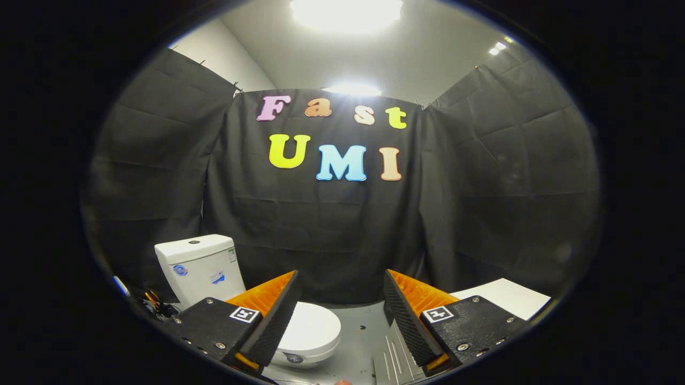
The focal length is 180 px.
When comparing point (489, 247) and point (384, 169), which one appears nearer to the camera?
point (489, 247)

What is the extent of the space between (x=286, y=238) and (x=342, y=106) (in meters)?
1.30

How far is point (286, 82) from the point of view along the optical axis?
7.815 feet

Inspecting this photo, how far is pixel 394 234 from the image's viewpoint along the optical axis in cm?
118.2

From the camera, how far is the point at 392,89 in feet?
7.84

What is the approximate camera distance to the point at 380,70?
1.98 m

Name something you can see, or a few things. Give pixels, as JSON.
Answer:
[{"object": "white flat board", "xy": [502, 297]}]

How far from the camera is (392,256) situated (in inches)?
46.21

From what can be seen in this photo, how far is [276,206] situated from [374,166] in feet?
2.54

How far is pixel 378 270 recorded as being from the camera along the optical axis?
1.15 meters

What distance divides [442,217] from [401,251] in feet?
1.35

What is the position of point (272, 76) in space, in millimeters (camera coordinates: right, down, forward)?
(-1360, -2555, 2156)

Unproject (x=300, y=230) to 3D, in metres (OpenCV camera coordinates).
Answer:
(-0.317, 0.242, 1.138)

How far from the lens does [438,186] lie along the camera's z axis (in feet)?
3.43

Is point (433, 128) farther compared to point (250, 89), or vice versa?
point (250, 89)

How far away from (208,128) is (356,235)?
1560 millimetres

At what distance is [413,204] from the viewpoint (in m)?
1.17

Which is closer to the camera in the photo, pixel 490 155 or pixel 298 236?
pixel 490 155
